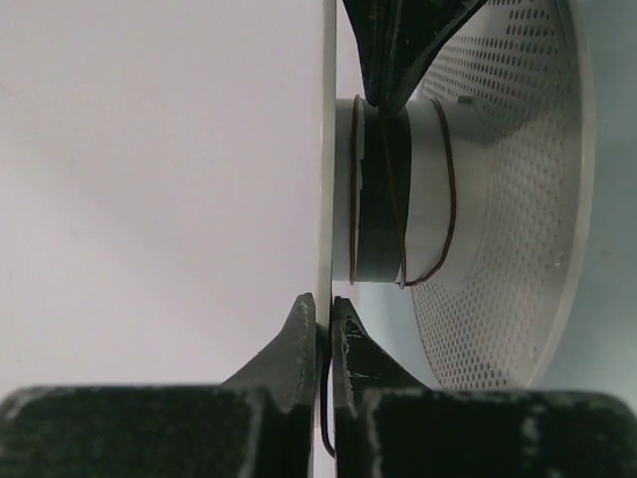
Operator: From the camera's point of view, which is nearer: pixel (487, 179) or pixel (525, 341)?
Robot: pixel (525, 341)
Operator: Need depth of pixel (13, 127) from the camera.
Robot: 330 mm
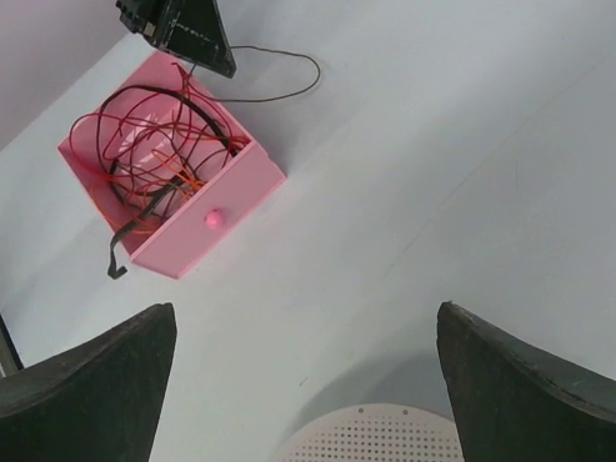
Operator: From the camera's point of view, which is nearer: pixel (421, 448) or pixel (487, 8)?
Robot: pixel (421, 448)
Operator: Need depth of pixel (86, 321) from the camera.
Robot: 499 mm
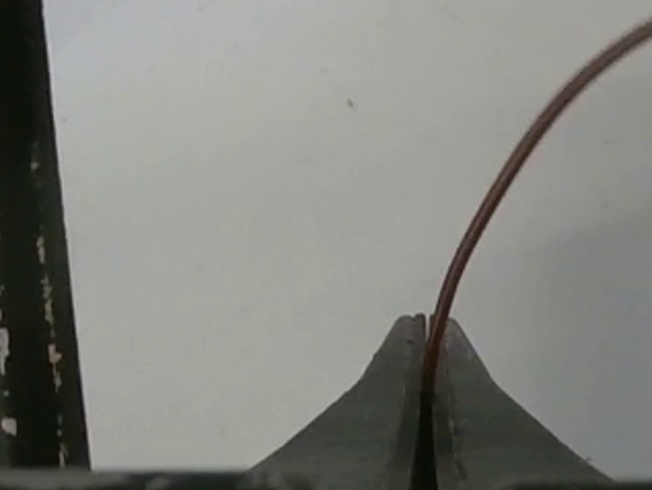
Operator: Need depth of pixel (478, 116) from the camera.
Robot: 244 mm
